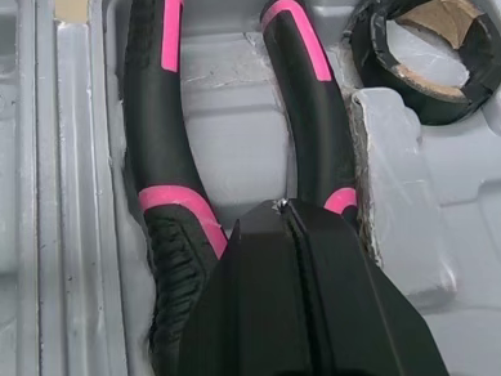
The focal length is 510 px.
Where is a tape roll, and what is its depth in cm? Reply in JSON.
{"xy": [420, 3], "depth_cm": 15.0}
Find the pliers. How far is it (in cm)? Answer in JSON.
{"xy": [186, 235], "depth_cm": 10.1}
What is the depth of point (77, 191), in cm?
11.0
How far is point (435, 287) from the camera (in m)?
0.11
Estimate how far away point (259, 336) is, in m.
0.06
